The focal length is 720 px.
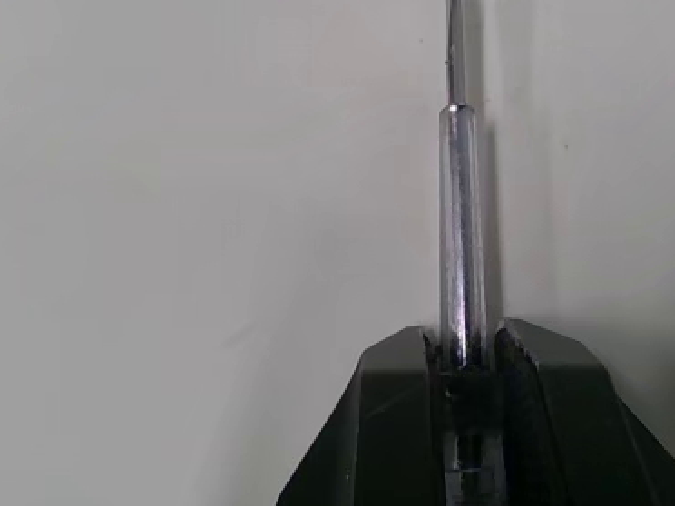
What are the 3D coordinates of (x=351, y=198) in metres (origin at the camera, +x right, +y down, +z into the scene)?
(0.002, -0.008, 0.110)

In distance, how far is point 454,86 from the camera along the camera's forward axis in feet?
0.36

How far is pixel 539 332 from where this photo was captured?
9.1 centimetres

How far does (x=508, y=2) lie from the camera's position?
4.51 inches

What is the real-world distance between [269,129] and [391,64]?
0.87 inches

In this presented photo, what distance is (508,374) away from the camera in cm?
8.9

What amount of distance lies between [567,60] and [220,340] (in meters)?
0.07

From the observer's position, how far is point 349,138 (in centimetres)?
11.3

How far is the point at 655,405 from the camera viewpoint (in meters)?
0.09

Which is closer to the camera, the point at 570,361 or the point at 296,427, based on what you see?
the point at 570,361

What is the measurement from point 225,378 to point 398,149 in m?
0.04

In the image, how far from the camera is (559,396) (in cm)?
7.1

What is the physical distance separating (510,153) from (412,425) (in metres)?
0.05

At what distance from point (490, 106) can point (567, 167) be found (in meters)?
0.01

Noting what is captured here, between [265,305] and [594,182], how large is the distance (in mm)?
52

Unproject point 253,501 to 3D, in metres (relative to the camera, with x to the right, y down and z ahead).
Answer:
(-0.012, 0.035, 0.099)

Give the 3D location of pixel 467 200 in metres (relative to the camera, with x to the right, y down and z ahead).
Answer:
(0.019, -0.008, 0.103)

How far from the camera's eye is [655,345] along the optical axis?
3.78 inches

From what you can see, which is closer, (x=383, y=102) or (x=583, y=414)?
(x=583, y=414)

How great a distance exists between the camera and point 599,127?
10.6 centimetres

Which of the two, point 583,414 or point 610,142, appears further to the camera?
point 610,142
